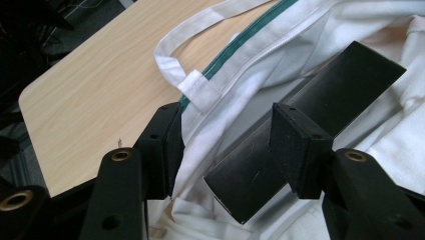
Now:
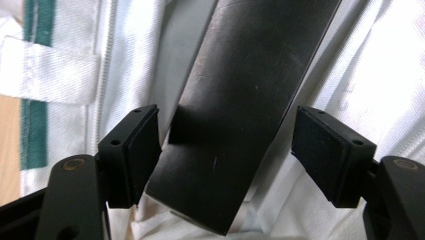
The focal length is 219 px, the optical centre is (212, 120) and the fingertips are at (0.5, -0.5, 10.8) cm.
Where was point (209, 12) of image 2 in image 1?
[282, 98]
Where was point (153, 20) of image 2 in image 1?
[251, 92]
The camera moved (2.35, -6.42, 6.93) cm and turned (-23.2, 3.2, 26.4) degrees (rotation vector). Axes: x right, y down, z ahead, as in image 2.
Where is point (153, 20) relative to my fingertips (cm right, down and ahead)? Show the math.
In image 1: (251, 92)
Lens distortion: small
Without the rotation = (251, 92) rotated by (23.2, -3.2, -26.4) degrees = (203, -20)
Disparity in x = 203 - 153 = 50 px
Pixels from centre = 203 - 212 = -9 px
Depth = (focal length * move right - pixels from centre * move ahead) / disparity = (219 * 2.35 - (-9) * 6.93) / 50 = (514.65 - (-62.37)) / 50 = 577.02 / 50 = 11.5 cm
Right of the camera = (x - centre x) * depth / focal length = (153 - 212) * 11.5 / 219 = -3.1 cm
Down from the camera = (y - centre y) * depth / focal length = (20 - 120) * 11.5 / 219 = -5.3 cm
From the fingertips = (right, down, depth) - fingertips = (-3.1, -5.3, 11.5) - (0.5, -0.5, 10.8) = (-3.6, -4.8, 0.7) cm
Between the fingers? no
